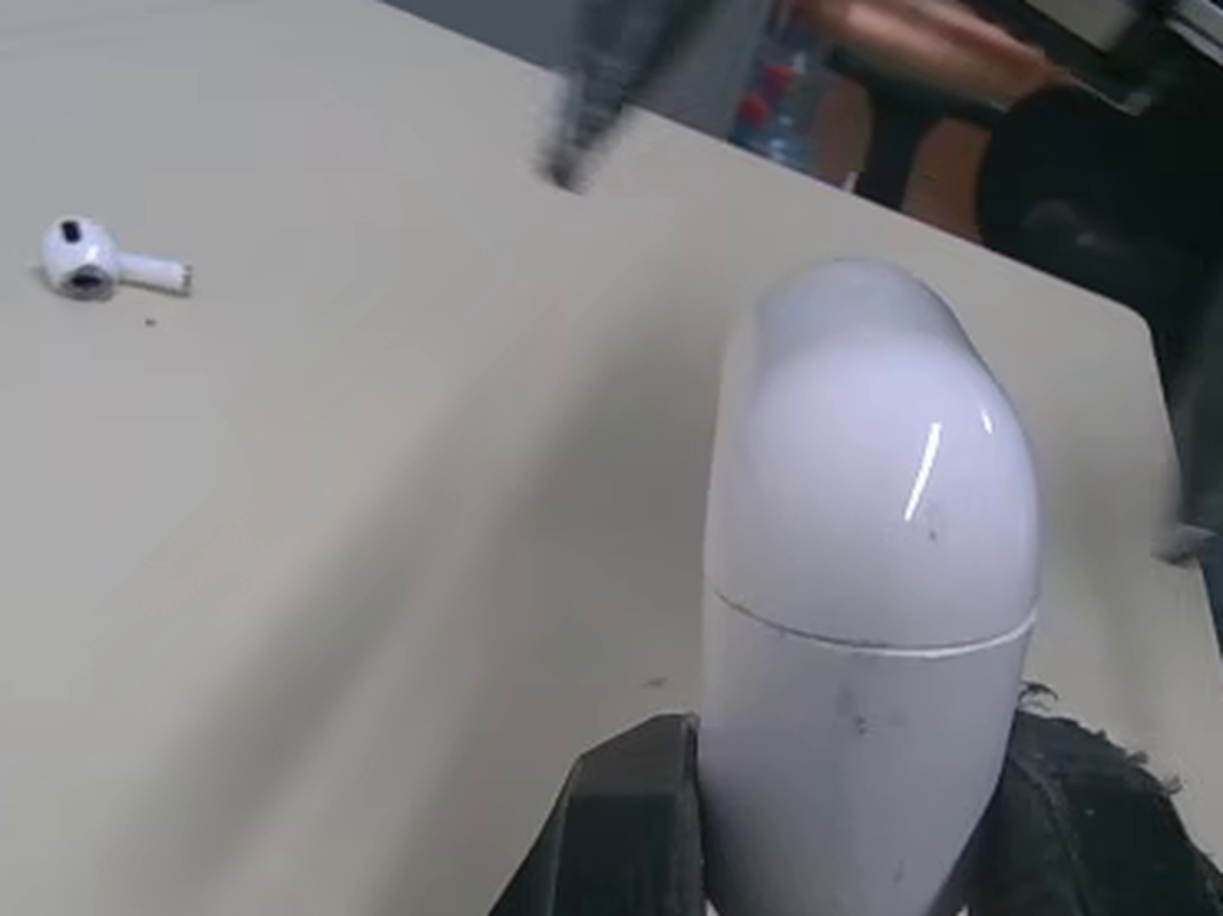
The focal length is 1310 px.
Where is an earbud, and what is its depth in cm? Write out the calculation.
Pixel: (84, 266)
Edge pixels: (44, 259), (166, 259)
Apparent size = 166 − 44 = 122 px
Actual size ≈ 2.7 cm
Depth = focal length × actual size ÷ apparent size = 1310 × 2.7 ÷ 122 = 29.0 cm
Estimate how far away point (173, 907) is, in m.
0.167
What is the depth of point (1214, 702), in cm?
29.6
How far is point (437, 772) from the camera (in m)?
0.204
